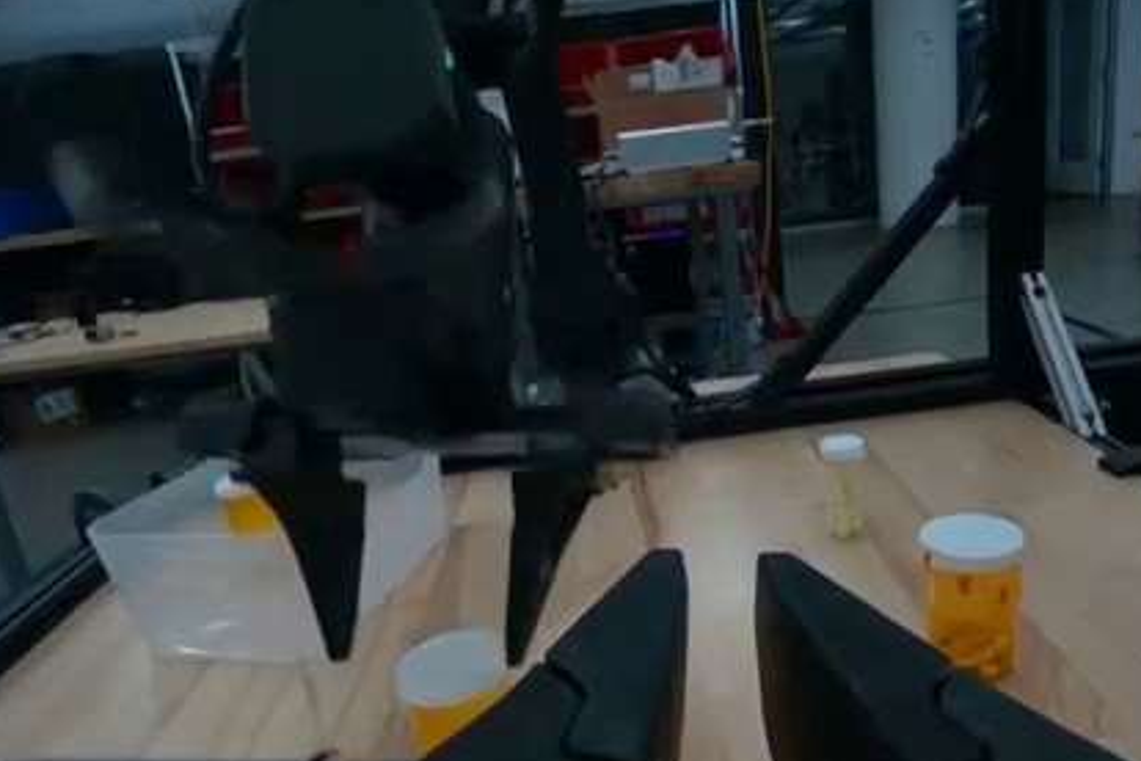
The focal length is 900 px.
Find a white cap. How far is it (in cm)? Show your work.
Pixel: (974, 544)
Opposite edges: (921, 541), (1023, 541)
Size in the image = 1023 - 921 = 102 px
Real size: about 4.4 cm
Distance = focal length * real size / size in the image = 900 * 4.4 / 102 = 38.8 cm
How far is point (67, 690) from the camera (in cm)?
49.4
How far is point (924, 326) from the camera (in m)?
3.429
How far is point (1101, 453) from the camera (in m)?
0.636
